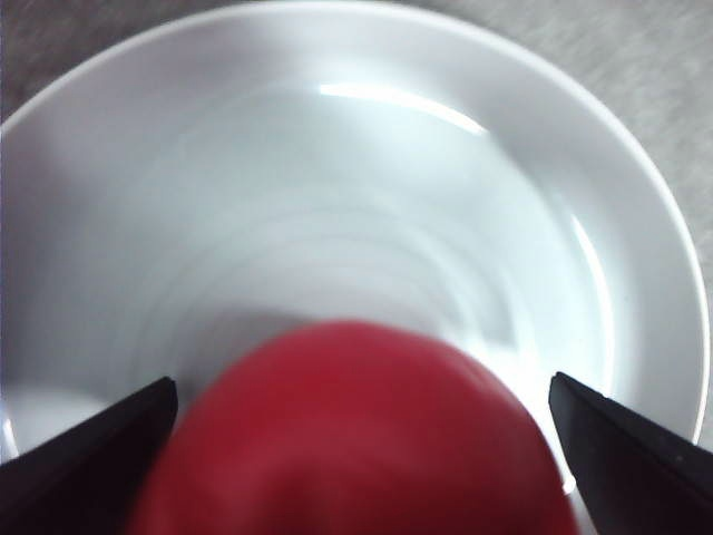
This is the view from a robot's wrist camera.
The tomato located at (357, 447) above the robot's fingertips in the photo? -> no
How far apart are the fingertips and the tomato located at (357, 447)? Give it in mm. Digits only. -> 31
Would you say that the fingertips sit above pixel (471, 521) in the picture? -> yes
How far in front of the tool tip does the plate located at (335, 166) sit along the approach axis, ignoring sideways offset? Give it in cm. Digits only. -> 1.5
